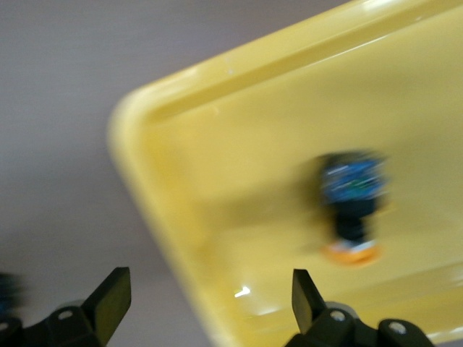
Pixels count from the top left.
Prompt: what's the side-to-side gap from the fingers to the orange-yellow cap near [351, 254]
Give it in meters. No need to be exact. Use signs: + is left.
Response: -0.10

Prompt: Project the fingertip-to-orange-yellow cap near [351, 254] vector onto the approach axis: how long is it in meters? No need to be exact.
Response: 0.04

